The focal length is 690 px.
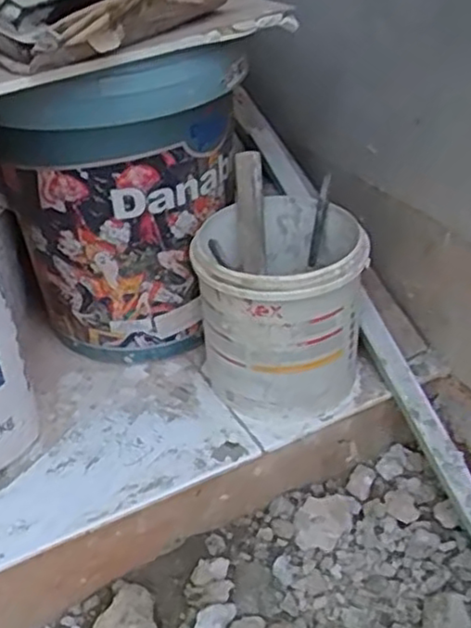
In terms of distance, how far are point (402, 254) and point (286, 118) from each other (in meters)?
0.306

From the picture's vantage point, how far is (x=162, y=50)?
0.637 metres

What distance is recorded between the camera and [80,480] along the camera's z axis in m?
0.717

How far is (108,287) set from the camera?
0.798m

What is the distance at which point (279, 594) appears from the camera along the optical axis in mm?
719

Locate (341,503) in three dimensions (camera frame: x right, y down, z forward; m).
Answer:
(0.122, 0.219, 0.795)

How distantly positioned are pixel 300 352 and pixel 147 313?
208 mm

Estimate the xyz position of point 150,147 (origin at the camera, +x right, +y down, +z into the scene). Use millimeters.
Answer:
(-86, -168, 694)

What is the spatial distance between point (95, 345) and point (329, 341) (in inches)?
12.00

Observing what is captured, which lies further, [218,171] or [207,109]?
[218,171]

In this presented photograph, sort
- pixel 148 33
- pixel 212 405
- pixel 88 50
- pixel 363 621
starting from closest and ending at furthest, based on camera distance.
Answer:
pixel 88 50, pixel 148 33, pixel 363 621, pixel 212 405

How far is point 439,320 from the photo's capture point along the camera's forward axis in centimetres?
82.4

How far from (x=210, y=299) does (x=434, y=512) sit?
35.6 cm

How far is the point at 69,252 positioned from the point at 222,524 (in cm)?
35.2

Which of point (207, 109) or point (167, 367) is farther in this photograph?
point (167, 367)

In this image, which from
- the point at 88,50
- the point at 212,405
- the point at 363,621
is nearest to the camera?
the point at 88,50

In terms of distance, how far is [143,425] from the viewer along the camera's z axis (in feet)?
2.556

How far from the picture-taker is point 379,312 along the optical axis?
870mm

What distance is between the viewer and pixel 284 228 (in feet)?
2.730

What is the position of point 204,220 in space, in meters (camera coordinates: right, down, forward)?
(-0.036, -0.107, 0.791)

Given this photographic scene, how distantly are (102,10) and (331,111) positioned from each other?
1.404 ft

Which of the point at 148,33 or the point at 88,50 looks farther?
the point at 148,33

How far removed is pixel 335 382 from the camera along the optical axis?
77.0 centimetres
